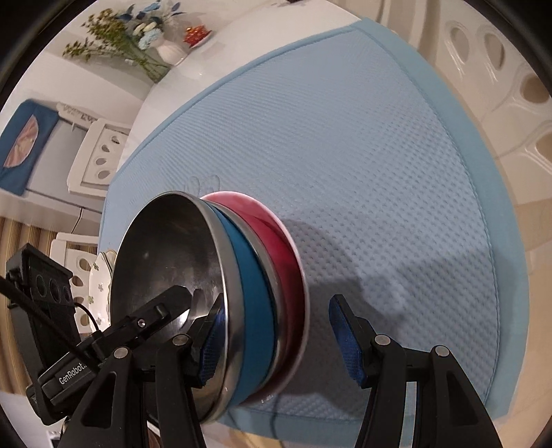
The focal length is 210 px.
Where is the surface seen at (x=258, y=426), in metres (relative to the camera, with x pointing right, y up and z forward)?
(-0.018, -0.175, 0.148)

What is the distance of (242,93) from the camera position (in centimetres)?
24.2

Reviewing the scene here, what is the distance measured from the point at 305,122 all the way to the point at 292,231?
0.112 meters

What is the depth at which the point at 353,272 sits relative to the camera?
14.1cm

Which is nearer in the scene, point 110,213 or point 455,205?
point 455,205

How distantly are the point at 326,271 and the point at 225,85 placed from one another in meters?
0.329

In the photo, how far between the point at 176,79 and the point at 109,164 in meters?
0.386

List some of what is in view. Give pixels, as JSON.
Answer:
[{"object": "small red dish", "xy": [197, 34]}, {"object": "steel bowl", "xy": [166, 255]}, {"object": "red bowl", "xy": [273, 234]}]

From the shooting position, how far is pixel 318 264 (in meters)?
0.155

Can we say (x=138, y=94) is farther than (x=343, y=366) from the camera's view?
Yes

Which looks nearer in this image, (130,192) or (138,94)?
(130,192)

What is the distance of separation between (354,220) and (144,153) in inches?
17.83

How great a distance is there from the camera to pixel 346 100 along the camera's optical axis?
16.6cm

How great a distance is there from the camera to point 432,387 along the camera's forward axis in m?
0.046

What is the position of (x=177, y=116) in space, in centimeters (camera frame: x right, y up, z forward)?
(-19.4, 24.8, 32.5)

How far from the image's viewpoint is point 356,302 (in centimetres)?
13.6

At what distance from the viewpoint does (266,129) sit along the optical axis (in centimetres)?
20.6

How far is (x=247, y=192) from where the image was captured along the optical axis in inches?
7.90
